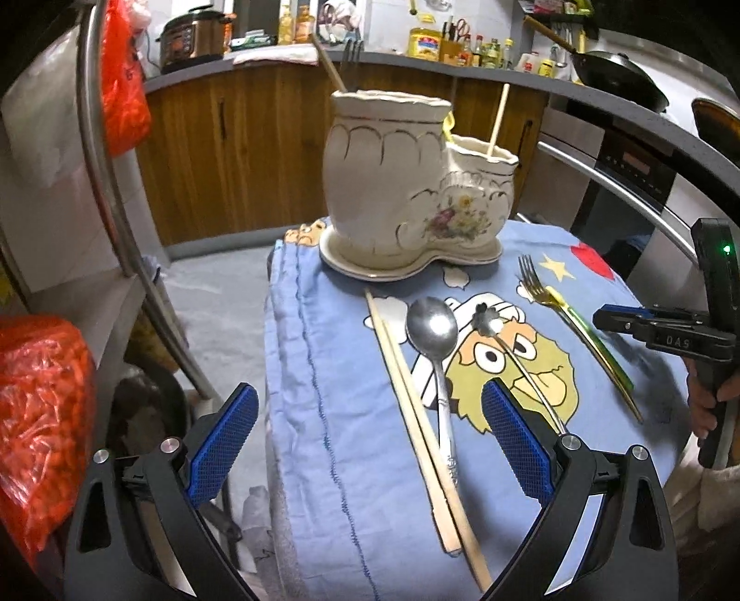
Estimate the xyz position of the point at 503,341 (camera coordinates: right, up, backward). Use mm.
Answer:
(106, -29, -209)

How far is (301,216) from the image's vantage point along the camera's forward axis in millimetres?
1093

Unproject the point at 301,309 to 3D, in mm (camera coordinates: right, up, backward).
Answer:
(-51, -3, -208)

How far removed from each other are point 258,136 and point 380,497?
1046mm

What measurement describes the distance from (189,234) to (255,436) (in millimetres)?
858

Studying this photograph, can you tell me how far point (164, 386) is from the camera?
0.471 metres

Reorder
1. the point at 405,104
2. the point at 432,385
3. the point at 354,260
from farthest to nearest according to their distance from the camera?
1. the point at 354,260
2. the point at 432,385
3. the point at 405,104

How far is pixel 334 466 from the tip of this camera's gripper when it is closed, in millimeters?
54

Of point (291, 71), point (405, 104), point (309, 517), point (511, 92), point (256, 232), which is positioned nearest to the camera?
point (309, 517)

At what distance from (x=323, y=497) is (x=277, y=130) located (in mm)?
1033

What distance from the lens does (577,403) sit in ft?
0.548

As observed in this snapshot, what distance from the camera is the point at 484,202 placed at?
0.207 m

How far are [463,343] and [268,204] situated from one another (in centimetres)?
102.2

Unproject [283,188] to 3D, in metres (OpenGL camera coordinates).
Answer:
(-0.328, 0.444, -0.982)

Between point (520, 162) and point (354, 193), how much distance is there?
2.330 ft

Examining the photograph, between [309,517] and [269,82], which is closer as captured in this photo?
[309,517]

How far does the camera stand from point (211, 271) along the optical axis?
3.336 feet

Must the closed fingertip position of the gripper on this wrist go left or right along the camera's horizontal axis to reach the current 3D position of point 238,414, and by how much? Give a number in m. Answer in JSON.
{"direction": "left", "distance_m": 0.047}

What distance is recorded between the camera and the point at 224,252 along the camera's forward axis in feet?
3.640

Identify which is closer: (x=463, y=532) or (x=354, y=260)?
(x=463, y=532)

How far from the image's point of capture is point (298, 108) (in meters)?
0.778

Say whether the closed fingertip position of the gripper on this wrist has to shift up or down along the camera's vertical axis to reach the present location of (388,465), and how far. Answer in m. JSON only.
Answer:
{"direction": "down", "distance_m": 0.052}

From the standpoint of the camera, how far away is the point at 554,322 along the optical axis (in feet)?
0.754

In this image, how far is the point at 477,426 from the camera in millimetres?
157

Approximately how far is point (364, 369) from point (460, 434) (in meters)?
0.074

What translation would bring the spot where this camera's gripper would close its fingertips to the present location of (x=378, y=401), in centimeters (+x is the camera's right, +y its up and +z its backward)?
(0.5, -2.4, -3.5)

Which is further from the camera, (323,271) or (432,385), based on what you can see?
(323,271)
